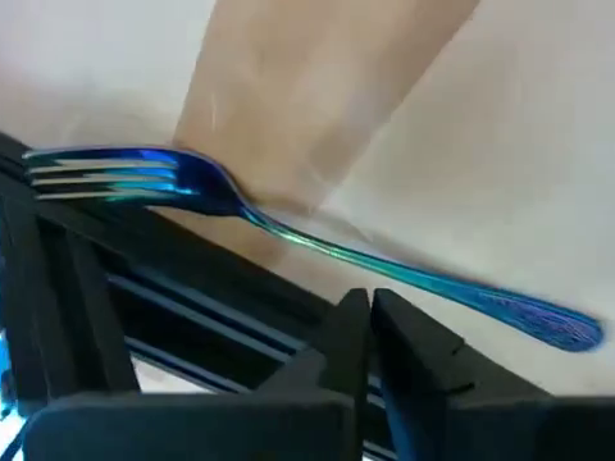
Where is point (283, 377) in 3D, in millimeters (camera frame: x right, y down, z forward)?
(-3, 22, 62)

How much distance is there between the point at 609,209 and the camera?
103 millimetres

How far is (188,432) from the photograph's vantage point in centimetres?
3.6

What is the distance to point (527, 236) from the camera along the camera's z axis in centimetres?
11.6

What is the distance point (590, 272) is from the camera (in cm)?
11.9

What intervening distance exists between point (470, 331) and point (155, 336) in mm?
119

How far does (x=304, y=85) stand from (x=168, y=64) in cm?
3.5

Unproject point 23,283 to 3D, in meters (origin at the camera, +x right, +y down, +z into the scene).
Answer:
(-0.075, 0.014, 0.114)

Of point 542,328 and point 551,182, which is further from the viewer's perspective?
point 542,328

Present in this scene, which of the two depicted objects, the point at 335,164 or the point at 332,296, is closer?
the point at 335,164

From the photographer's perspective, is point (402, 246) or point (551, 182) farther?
point (402, 246)

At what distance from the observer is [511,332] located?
14.8 centimetres

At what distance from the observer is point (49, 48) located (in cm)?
11.3

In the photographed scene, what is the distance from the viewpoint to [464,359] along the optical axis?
66mm

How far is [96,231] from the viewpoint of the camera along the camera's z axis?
0.133 metres

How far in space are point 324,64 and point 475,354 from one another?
7.0 centimetres

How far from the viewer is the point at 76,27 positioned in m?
0.106

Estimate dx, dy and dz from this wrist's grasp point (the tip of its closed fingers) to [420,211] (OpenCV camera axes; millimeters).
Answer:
(16, -26, 11)

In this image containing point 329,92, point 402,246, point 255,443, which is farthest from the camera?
point 402,246

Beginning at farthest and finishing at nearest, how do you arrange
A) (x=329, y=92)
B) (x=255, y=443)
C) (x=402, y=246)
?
(x=402, y=246), (x=329, y=92), (x=255, y=443)

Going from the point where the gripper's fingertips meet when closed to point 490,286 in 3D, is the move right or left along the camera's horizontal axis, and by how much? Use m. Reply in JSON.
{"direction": "right", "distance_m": 0.044}

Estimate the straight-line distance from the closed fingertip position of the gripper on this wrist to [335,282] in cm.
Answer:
4.4

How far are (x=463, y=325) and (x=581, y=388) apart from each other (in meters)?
0.064

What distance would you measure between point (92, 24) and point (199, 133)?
0.035 metres

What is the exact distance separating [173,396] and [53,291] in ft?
0.324

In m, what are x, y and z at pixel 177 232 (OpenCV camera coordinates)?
(-0.044, 0.001, 0.144)

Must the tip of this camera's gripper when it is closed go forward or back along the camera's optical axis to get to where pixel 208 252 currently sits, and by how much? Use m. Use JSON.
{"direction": "forward", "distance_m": 0.037}
